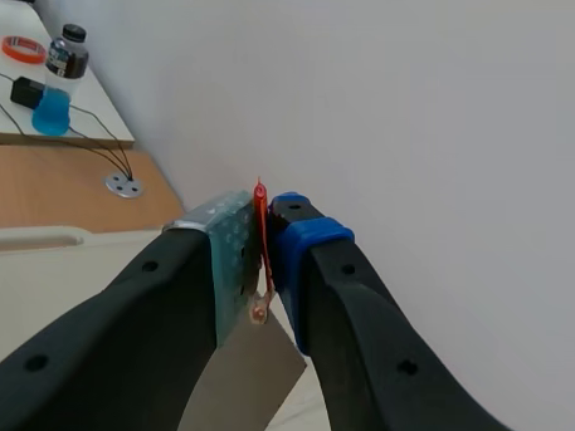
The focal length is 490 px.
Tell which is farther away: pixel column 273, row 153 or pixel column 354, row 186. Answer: pixel column 273, row 153
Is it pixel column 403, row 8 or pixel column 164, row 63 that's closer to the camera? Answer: pixel column 403, row 8
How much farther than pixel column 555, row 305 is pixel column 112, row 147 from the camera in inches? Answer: 21.6in
